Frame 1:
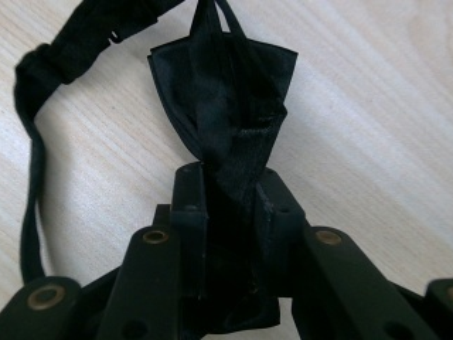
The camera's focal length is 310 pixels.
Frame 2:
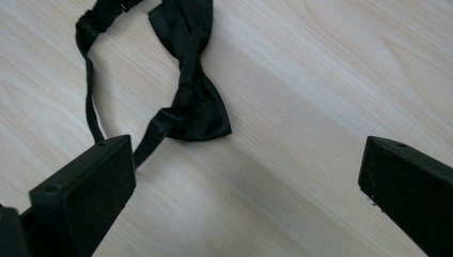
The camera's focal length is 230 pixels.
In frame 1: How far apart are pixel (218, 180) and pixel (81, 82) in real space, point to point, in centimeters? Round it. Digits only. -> 7
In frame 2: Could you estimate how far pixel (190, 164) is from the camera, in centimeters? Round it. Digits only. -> 16
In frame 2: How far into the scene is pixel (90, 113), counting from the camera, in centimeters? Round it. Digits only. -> 16
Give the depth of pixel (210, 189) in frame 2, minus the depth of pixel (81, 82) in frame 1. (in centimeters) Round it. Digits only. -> 5
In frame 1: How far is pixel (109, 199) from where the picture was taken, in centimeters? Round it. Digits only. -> 11
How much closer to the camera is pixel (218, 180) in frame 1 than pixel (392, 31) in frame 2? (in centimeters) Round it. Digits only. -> 8
